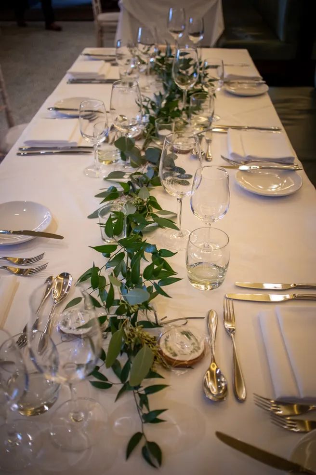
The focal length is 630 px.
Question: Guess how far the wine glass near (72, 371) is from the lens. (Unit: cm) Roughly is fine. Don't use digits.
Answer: eighty centimetres

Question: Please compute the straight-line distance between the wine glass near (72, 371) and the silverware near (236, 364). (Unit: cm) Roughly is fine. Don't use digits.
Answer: twenty-four centimetres

